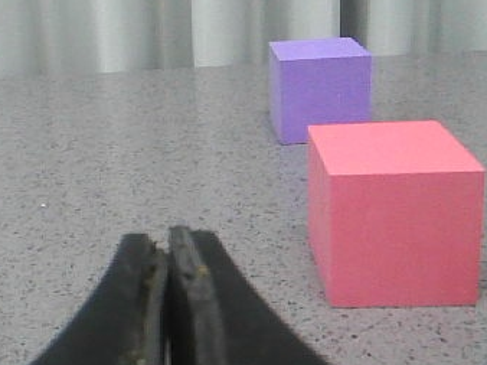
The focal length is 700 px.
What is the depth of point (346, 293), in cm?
29.4
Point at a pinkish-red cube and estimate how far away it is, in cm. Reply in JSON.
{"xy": [396, 186], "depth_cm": 27.8}
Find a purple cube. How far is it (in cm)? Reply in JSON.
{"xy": [319, 77], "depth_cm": 47.1}
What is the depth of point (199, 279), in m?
0.099
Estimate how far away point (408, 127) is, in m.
0.324
